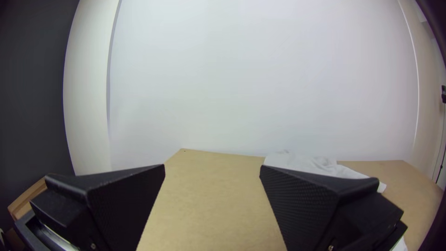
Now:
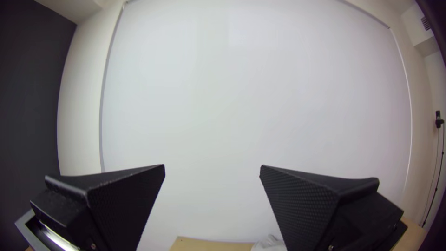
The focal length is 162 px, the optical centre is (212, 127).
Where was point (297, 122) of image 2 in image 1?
[303, 29]
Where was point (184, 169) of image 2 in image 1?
[193, 66]
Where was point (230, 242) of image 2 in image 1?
[239, 155]
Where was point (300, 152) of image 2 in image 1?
[310, 57]
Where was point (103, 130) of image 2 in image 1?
[113, 46]
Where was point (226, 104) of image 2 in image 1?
[236, 9]
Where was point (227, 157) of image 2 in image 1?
[238, 52]
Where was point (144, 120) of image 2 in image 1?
[157, 27]
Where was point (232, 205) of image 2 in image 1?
[243, 105]
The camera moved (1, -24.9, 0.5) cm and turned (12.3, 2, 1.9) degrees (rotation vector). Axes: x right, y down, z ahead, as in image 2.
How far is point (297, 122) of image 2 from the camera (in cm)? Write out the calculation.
Match in image 1: (303, 29)
Lens distortion: too large to triangulate
Estimated depth ≈ 51.4 cm
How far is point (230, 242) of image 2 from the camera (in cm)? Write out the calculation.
Match in image 1: (239, 155)
Lens distortion: too large to triangulate
Estimated depth ≈ 52.2 cm
